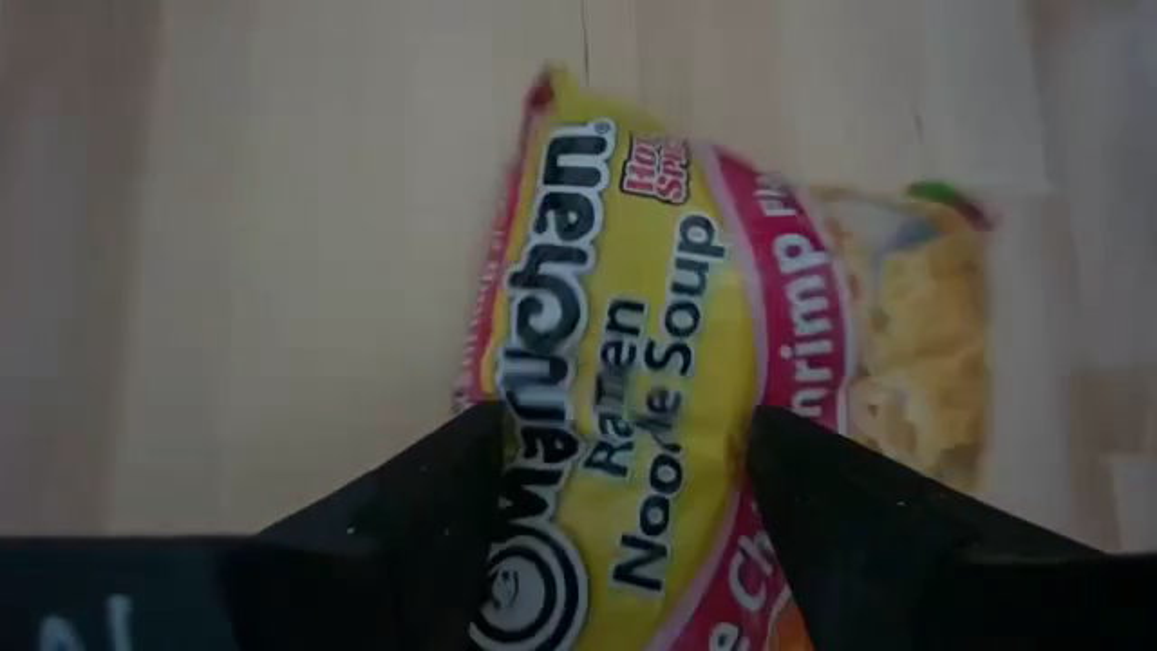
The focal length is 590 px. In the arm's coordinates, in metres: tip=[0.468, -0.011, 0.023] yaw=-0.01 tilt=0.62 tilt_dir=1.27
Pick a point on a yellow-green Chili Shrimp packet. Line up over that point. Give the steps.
Yellow-green Chili Shrimp packet: pixel (724, 344)
Where the gripper would land: (637, 433)
Gap right in the image: about 0.012 m
Gap up in the image: about 0.014 m
Image right, in the arm's axes = (cos(yaw), sin(yaw)) = (cos(-0.01), sin(-0.01)) = (1.000, -0.010)
Image up, in the arm's axes = (-sin(yaw), cos(yaw)) = (0.010, 1.000)
Move = gap right * image right + gap up * image up = 0.012 * (1.000, -0.010) + 0.014 * (0.010, 1.000) = (0.012, 0.014) m
Target = tip + move = (0.468, -0.011) + (0.012, 0.014) = (0.480, 0.003) m
Distance to move = sqrt(0.012^2 + 0.014^2) = 0.018 m
Lined up before moving (within 0.02 m)? 0.018 < 0.02, so yes
